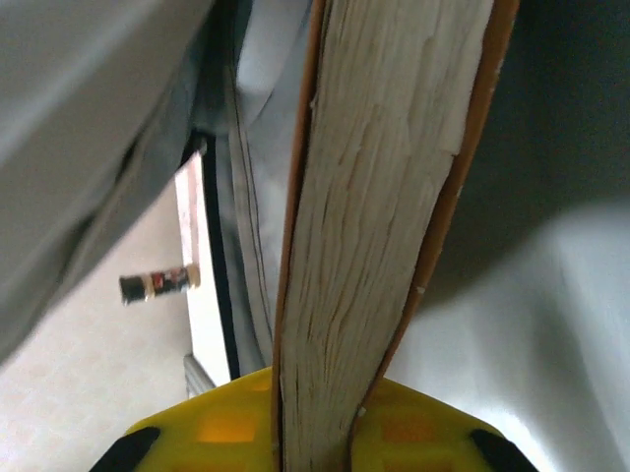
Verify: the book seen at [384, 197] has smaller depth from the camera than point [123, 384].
yes
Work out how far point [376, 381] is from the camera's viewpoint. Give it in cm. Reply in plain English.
The estimated depth of point [376, 381] from the camera is 6.4 cm.
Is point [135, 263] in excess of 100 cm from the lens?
no
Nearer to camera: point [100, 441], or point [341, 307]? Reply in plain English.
In the depth comparison of point [100, 441] and point [341, 307], the closer one is point [341, 307].
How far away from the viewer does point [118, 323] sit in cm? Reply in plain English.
The distance from the camera to point [118, 323] comes out to 66.4 cm.
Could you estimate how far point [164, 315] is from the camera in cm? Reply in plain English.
The z-distance from the camera to point [164, 315] is 70.7 cm.
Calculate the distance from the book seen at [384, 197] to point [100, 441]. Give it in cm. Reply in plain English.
The real-world distance between the book seen at [384, 197] and point [100, 441] is approximately 81.5 cm.
